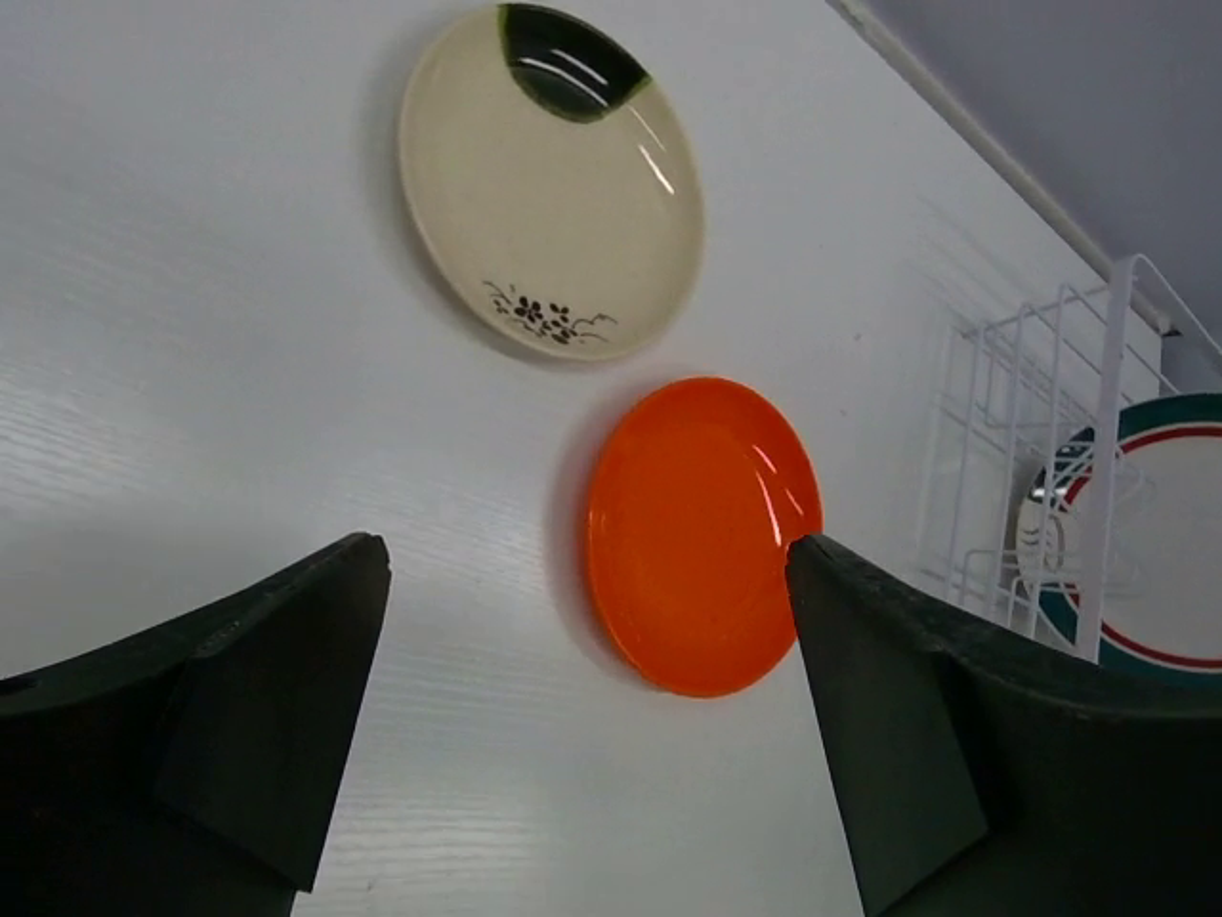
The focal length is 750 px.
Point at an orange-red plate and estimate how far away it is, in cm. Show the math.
Location: (697, 532)
Endpoints: (660, 688), (733, 383)
Apparent span = √((733 − 660)² + (688 − 383)²) = 314 px
Physical span ≈ 14.7 cm
Distance = focal length × physical span / apparent span = 750 × 14.7 / 314 = 35.1 cm
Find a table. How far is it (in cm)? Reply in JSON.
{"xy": [191, 383], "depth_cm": 24.1}
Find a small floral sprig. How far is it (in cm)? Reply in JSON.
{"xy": [543, 316], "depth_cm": 31.7}
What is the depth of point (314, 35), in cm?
26.9
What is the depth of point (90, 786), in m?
0.068
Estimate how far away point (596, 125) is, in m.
0.337
